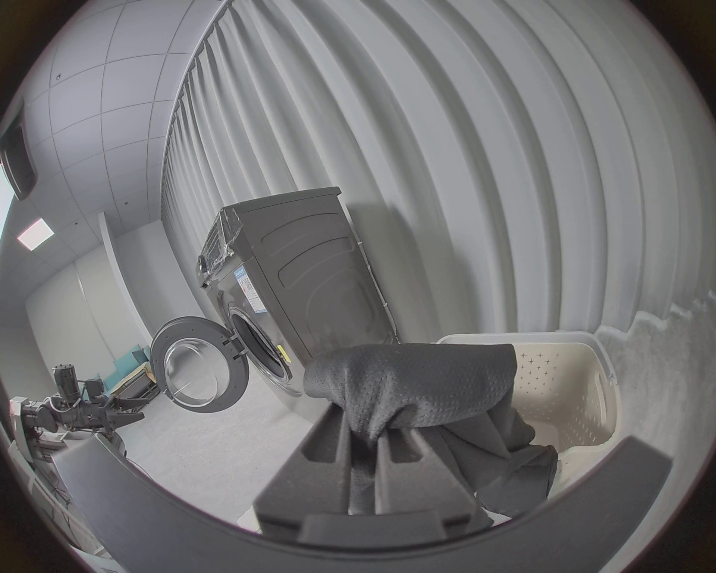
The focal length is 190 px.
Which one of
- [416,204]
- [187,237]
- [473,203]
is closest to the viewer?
[473,203]

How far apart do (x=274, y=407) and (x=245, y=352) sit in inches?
18.12

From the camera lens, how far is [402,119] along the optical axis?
55.5 centimetres

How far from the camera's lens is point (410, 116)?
0.54 meters

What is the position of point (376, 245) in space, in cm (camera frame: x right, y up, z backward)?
(7.3, 16.2, -77.6)

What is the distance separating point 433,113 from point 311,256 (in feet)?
1.90

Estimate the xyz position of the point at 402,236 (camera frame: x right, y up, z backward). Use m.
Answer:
(0.171, 0.188, -0.724)

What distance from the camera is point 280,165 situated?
87.2cm

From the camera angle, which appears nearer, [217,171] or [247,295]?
[247,295]

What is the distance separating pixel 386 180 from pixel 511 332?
781 millimetres

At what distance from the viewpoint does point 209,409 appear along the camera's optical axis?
61.7cm

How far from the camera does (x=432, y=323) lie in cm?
80.9

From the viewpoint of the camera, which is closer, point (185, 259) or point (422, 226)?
point (422, 226)

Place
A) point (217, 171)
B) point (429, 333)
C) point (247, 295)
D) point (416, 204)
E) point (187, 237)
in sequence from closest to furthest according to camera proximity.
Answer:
point (247, 295)
point (416, 204)
point (429, 333)
point (217, 171)
point (187, 237)

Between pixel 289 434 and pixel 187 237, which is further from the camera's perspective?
pixel 187 237

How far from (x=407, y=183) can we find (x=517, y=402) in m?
0.76

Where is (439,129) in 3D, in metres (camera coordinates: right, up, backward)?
(0.254, 0.487, -0.475)

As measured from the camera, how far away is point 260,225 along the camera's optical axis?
390 millimetres

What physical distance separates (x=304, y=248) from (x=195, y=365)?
2.321 feet

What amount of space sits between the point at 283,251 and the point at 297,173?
59.2cm

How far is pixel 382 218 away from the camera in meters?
0.76

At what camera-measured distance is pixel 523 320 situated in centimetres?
62.9

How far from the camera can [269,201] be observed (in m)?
0.41
